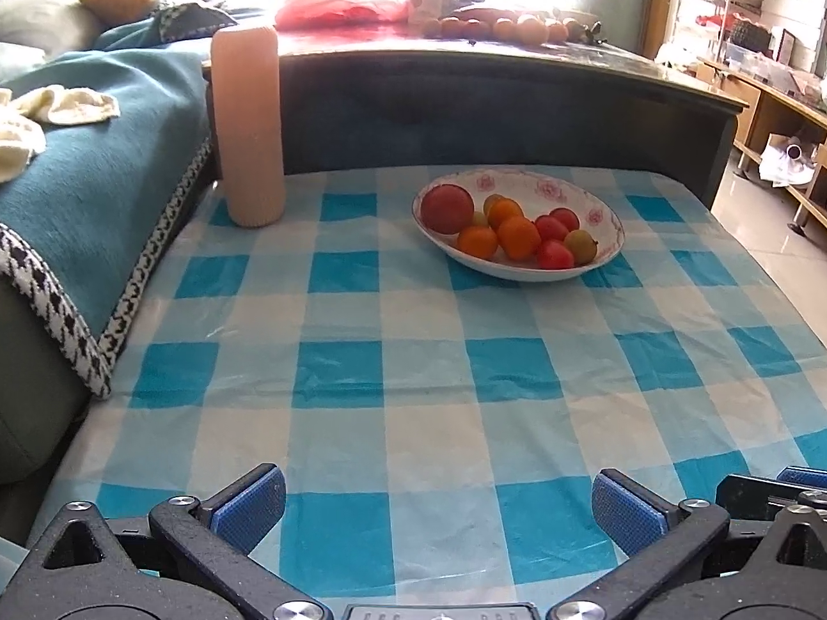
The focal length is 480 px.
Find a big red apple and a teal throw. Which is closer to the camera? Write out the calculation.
Big red apple: at (446, 209), depth ≈ 36.1 cm
Teal throw: at (79, 186), depth ≈ 22.4 cm
Comparison: 22.4 < 36.1
Answer: teal throw
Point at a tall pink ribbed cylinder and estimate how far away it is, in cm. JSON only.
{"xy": [249, 123], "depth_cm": 33.7}
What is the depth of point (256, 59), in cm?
30.4
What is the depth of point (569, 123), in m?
0.48
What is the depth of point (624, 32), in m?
2.27
